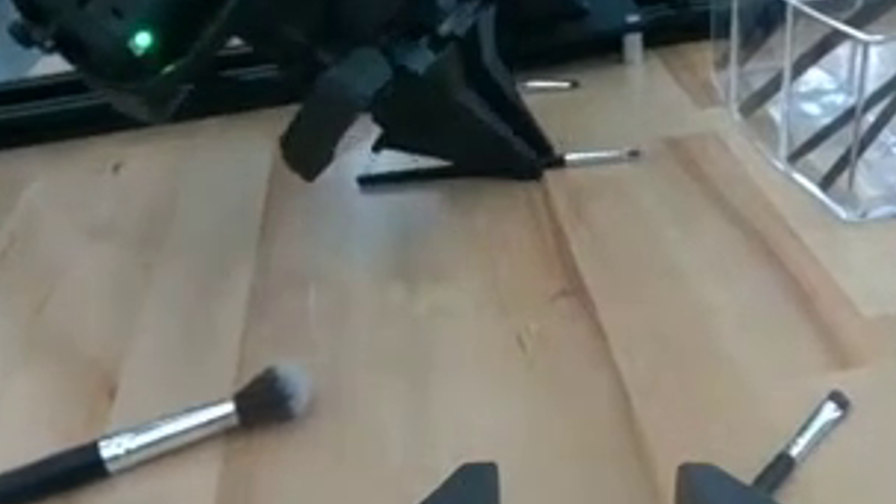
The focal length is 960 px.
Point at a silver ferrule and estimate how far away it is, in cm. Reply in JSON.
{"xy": [131, 449], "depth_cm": 32.1}
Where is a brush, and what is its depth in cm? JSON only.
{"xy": [272, 399], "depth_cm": 33.2}
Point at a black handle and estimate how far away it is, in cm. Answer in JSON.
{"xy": [63, 470], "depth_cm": 31.4}
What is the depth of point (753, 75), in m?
0.46
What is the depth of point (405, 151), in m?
0.46
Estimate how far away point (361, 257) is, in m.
0.42
